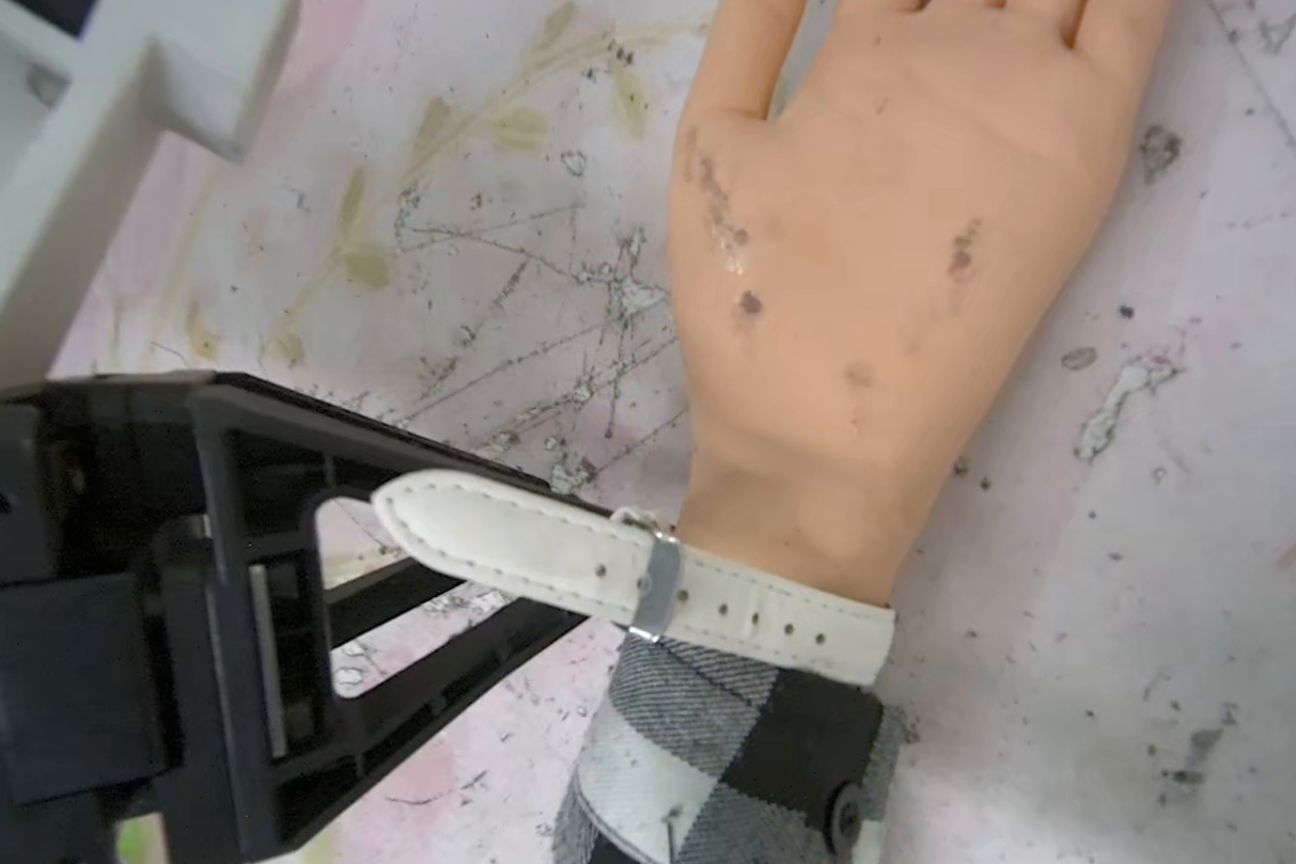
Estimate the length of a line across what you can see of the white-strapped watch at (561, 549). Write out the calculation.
Real size: about 9.5 cm
Edges: (376, 491), (888, 653)
Size in the image = sqrt((888 - 376)^2 + (653 - 491)^2) = 537 px
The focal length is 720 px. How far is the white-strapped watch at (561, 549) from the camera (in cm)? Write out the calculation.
Distance = focal length * real size / size in the image = 720 * 9.5 / 537 = 12.7 cm
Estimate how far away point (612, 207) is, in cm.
21.2
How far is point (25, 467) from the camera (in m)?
0.086
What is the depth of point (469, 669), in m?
0.135
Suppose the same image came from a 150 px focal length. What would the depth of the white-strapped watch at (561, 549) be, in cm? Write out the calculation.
Distance = focal length * real size / size in the image = 150 * 9.5 / 537 = 2.7 cm
